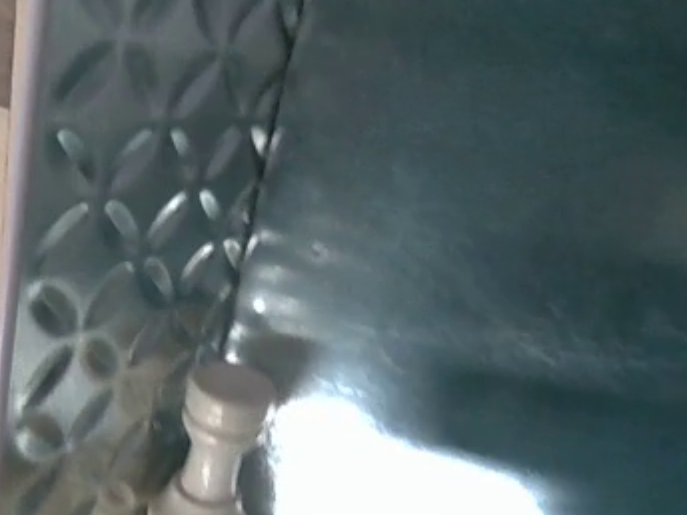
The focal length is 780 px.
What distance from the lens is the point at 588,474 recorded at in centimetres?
10.1

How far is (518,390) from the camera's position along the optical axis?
0.339ft

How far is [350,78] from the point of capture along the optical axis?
106 millimetres

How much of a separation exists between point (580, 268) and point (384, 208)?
0.027 metres

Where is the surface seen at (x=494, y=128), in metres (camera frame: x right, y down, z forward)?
(0.019, -0.016, 0.100)

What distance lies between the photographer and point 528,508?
0.344 feet

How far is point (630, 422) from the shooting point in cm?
9.7

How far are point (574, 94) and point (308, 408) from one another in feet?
0.190

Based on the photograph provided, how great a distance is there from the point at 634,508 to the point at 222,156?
0.228 ft

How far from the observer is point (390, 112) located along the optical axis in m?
0.105

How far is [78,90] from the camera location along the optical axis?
7.7cm

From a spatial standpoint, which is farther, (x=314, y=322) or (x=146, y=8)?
(x=314, y=322)

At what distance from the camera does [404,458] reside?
112mm

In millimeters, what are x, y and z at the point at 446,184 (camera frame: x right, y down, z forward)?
(13, -9, 103)

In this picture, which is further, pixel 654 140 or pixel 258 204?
pixel 258 204

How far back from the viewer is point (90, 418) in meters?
0.098

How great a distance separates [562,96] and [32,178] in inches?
2.38

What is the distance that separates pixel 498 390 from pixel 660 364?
0.020 metres

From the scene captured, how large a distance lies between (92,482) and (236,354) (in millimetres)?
30

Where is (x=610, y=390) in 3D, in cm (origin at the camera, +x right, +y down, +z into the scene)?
(3.3, 1.7, 9.8)
